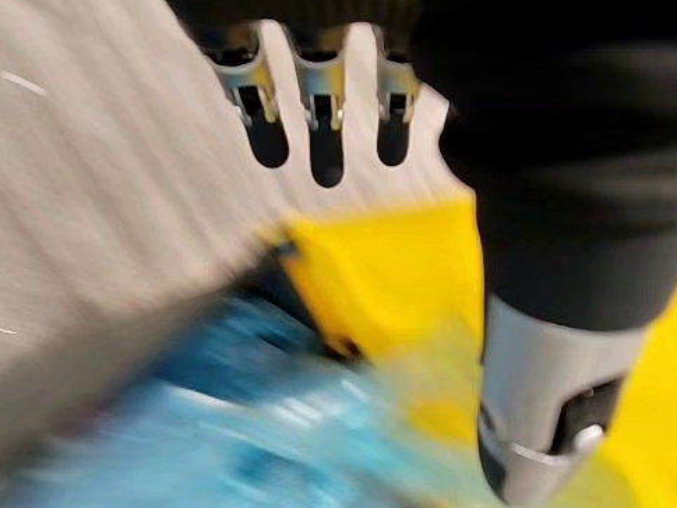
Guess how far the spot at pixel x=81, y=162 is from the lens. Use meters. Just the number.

0.576

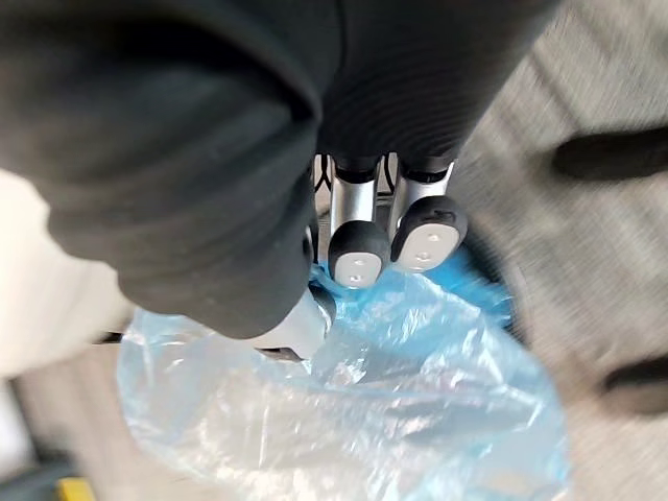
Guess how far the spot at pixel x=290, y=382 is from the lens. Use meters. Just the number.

0.144

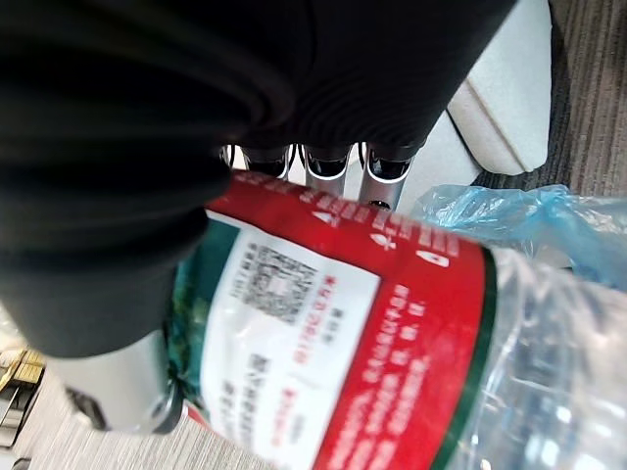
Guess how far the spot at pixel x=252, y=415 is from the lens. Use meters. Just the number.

0.076

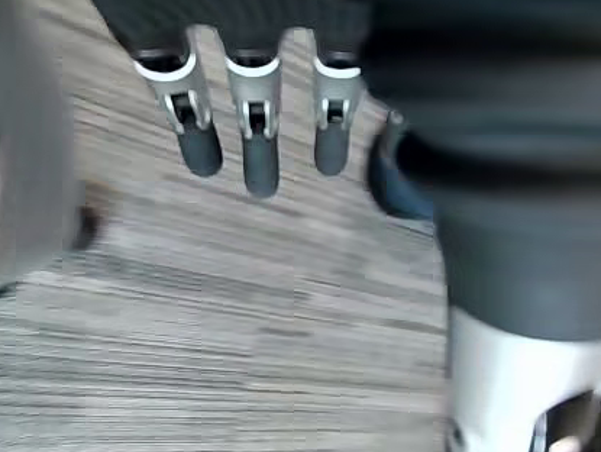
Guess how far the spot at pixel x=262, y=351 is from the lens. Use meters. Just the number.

0.636

